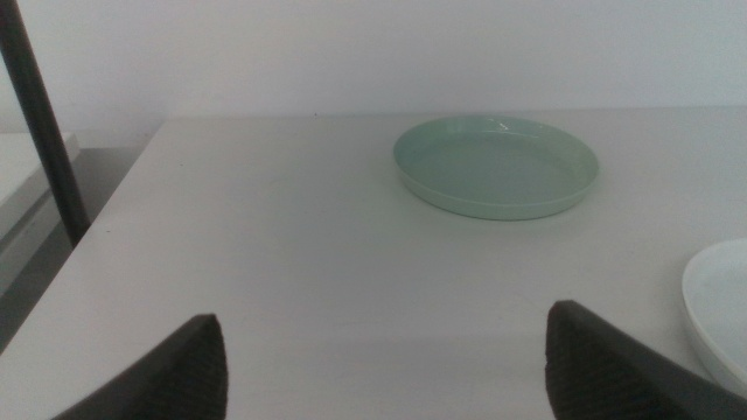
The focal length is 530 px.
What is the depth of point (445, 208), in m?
0.445
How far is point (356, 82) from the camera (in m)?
0.610
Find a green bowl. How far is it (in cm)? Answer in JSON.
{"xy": [496, 166], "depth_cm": 51.1}
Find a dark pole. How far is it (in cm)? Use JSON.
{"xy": [42, 117], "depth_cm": 38.2}
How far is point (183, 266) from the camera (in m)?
0.389
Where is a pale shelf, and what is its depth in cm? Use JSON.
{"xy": [23, 175], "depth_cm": 49.8}
